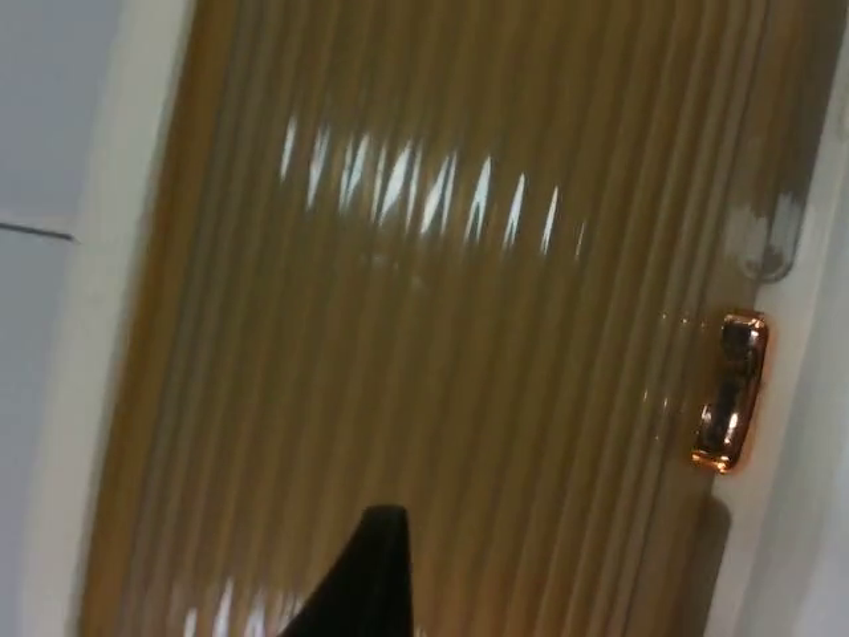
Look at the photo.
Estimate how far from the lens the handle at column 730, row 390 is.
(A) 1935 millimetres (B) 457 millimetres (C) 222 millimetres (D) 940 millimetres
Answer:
(C) 222 millimetres
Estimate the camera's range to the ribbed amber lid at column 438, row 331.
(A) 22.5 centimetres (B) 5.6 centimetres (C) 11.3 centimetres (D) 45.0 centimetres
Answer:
(A) 22.5 centimetres
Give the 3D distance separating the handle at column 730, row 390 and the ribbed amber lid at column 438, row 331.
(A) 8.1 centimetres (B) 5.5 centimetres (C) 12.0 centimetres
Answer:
(A) 8.1 centimetres
